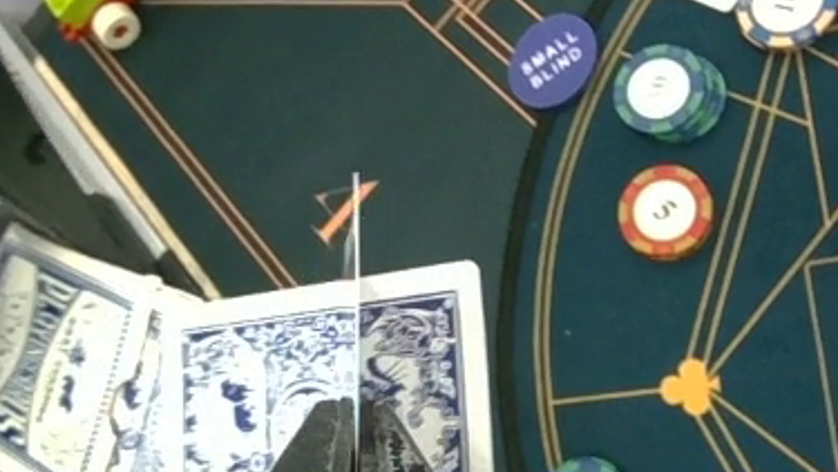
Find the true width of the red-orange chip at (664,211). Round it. Probably around 4 centimeters.
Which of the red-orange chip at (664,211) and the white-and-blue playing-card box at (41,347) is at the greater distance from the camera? The red-orange chip, I'd say.
